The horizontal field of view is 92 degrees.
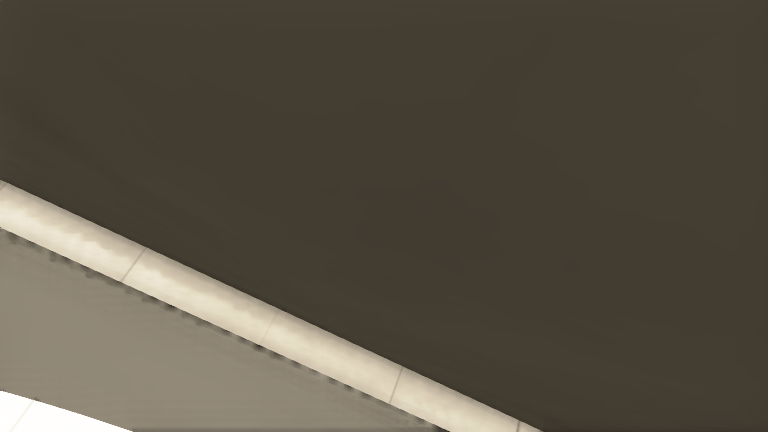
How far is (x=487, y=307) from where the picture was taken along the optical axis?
0.244m

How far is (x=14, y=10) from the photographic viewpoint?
0.502 feet

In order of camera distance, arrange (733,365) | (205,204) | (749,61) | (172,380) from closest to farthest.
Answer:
(172,380)
(749,61)
(733,365)
(205,204)

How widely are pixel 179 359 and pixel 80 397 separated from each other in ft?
0.091

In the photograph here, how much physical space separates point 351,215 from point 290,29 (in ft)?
0.361

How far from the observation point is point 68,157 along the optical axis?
344 millimetres

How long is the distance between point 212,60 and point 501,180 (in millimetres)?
107

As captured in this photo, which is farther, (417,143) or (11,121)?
(11,121)

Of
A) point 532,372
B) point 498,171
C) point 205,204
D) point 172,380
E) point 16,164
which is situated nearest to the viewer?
point 172,380

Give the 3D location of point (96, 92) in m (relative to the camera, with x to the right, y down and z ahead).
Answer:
(-0.148, -0.064, 0.192)

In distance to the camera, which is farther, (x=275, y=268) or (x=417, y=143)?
(x=275, y=268)

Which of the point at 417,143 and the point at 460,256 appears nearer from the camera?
the point at 417,143

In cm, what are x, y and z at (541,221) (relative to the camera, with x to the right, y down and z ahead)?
(5.7, 0.2, 13.5)

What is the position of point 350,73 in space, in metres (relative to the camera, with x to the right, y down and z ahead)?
(-0.010, -0.042, 0.109)

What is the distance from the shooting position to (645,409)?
0.312 meters

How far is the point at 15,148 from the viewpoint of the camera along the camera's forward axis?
40.7 cm

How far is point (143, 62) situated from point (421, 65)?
12.0 centimetres

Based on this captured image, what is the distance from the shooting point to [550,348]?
0.268 metres

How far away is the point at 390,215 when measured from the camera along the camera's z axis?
18.1 cm

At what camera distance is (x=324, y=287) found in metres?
0.400

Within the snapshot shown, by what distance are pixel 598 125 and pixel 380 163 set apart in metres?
0.076

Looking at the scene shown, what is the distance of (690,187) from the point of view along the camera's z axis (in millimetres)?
96

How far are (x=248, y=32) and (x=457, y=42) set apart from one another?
6.4cm
